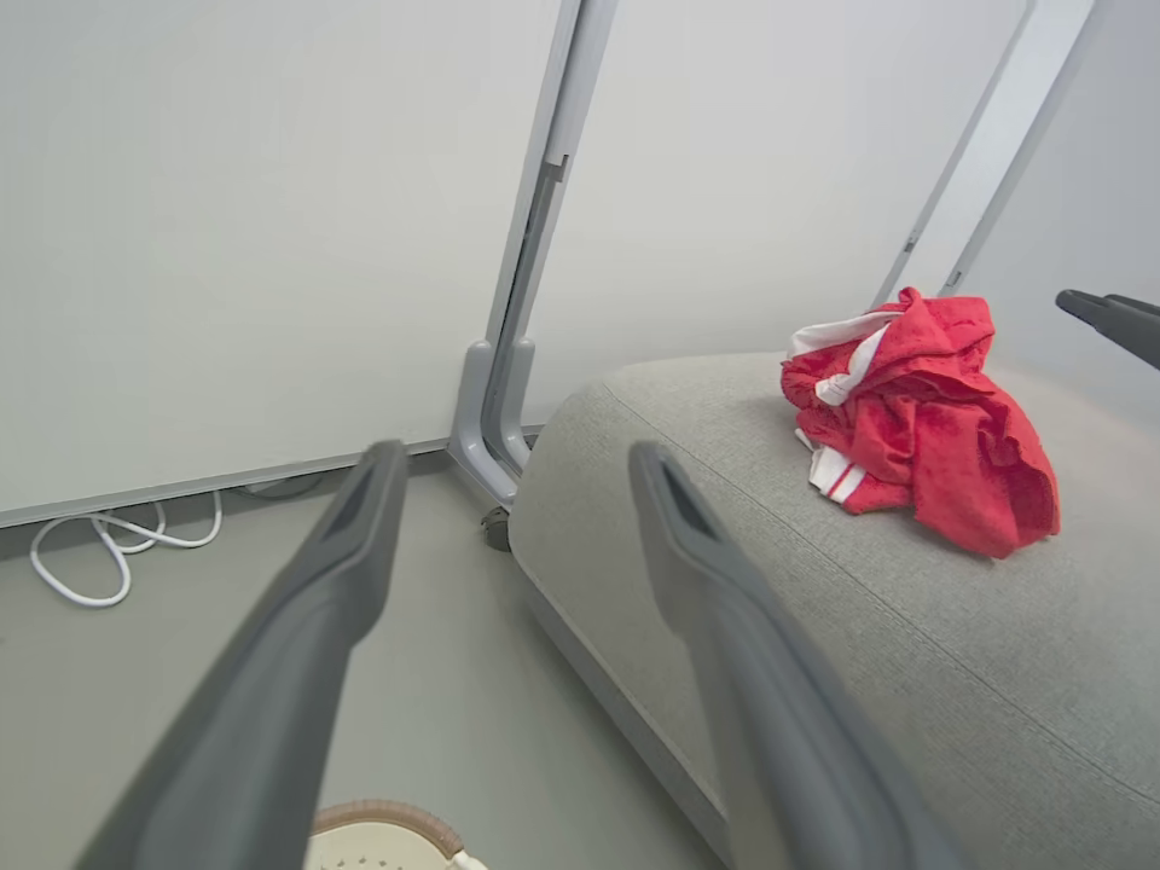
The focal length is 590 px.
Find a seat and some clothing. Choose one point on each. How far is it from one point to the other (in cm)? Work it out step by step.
Seat: pixel (1053, 672), depth ≈ 33.1 cm
Clothing: pixel (918, 436), depth ≈ 42.3 cm
Offset across the image ≈ 13.6 cm
Depth offset = 42.3 - 33.1 = 9.2 cm
Straight-line distance = √(offset across the image² + depth offset²) = √(13.6² + 9.2²) = 16.4 cm
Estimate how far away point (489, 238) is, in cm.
76.1
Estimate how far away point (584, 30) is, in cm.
68.4
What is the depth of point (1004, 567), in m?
0.40
